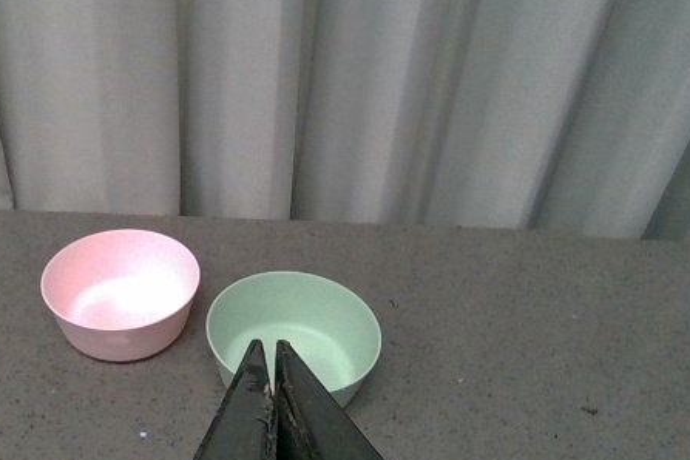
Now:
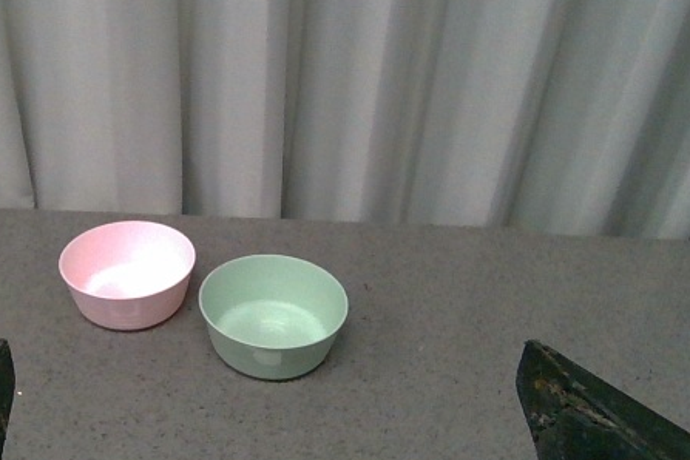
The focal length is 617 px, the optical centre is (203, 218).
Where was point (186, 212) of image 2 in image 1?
[184, 212]
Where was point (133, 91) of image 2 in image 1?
[124, 78]
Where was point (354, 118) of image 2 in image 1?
[375, 108]
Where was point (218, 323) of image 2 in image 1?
[227, 355]
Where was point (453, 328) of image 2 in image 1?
[494, 354]
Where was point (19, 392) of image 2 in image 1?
out of view
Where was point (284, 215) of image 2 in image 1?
[294, 214]
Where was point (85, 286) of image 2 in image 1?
[72, 311]
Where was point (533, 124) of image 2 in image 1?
[574, 114]
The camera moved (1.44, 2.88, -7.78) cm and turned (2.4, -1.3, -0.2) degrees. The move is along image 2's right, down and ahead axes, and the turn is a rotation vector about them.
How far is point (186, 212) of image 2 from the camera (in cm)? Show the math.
In image 1: (184, 212)
Lens distortion: small
Corrected for the turn = (184, 212) rotated by (-2.4, 1.3, 0.2) degrees = (198, 238)
Disparity in y = 238 - 212 = 26 px
Pixels from centre = 238 - 218 = 20 px
Depth = (focal length · move down - pixels from centre · move ahead) / disparity = (617 · 2.88 - 20 · (-7.78)) / 26 = (1776.96 - (-155.6)) / 26 = 1932.56 / 26 = 74.3 cm
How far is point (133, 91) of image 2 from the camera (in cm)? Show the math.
In image 1: (124, 78)
Lens distortion: small
Corrected for the turn = (124, 78) rotated by (-2.4, 1.3, 0.2) degrees = (139, 105)
Disparity in y = 105 - 91 = 14 px
Pixels from centre = 105 - 218 = -113 px
Depth = (focal length · move down - pixels from centre · move ahead) / disparity = (617 · 2.88 - (-113) · (-7.78)) / 14 = (1776.96 - 879.14) / 14 = 897.82 / 14 = 64.1 cm
